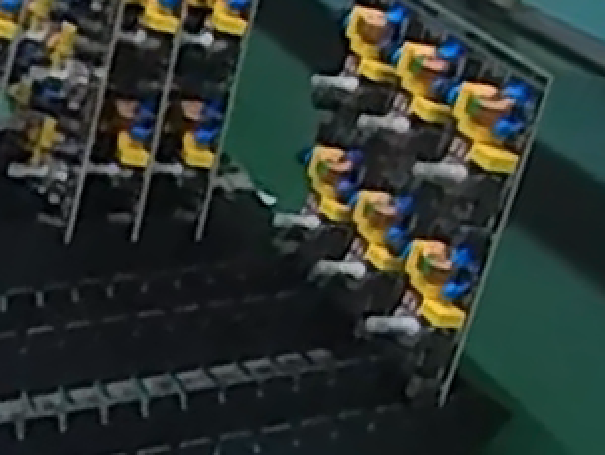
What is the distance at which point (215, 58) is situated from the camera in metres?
0.609

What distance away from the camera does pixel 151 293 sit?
1.828 ft

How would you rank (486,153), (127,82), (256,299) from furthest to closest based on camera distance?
(127,82) → (256,299) → (486,153)

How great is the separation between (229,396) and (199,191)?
0.487ft

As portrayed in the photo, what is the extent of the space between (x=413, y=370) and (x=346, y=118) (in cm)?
13.1

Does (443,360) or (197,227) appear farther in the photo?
(197,227)

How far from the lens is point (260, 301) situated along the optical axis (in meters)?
0.559

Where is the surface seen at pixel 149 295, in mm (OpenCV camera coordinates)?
(-64, 28, 553)

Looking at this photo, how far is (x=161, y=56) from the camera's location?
0.594 meters

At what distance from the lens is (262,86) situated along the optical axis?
1.014 metres

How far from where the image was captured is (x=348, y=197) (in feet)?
1.831

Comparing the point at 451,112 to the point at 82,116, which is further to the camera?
the point at 82,116

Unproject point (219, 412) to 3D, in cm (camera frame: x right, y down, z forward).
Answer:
(-3.1, 6.9, 49.0)

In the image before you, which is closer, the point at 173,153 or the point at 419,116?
the point at 419,116

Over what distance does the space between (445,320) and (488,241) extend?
0.036 m

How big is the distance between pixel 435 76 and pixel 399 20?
0.137 ft

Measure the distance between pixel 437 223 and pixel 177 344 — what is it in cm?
12.8

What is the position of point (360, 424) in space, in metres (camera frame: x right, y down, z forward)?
(0.021, 0.073, 0.484)

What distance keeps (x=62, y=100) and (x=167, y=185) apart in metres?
0.063

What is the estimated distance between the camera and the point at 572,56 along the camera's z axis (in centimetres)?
112.2

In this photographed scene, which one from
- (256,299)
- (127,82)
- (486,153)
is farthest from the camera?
(127,82)

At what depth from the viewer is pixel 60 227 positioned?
2.017 ft

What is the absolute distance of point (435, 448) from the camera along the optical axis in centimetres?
50.3
